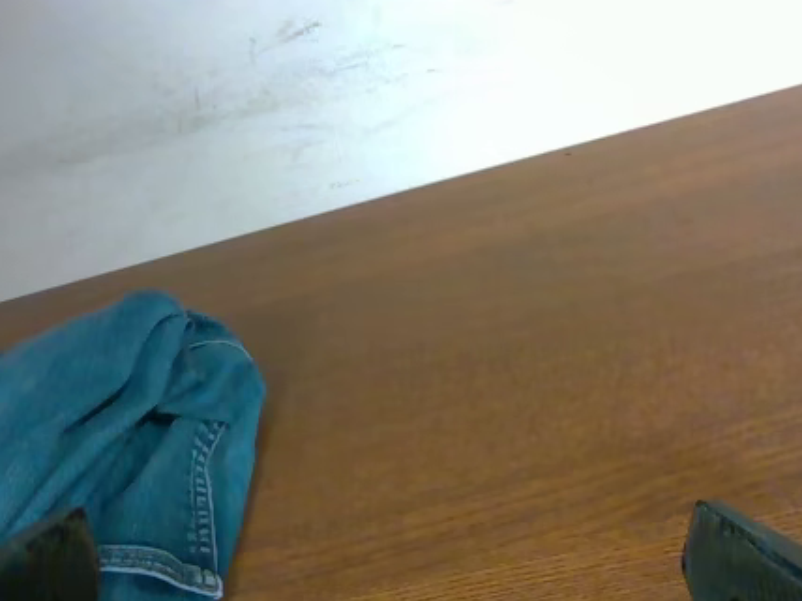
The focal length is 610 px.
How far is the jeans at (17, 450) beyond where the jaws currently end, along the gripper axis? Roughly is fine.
6 in
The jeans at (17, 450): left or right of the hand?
left
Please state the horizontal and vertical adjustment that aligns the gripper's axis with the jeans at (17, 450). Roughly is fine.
7 in left / 4 in down
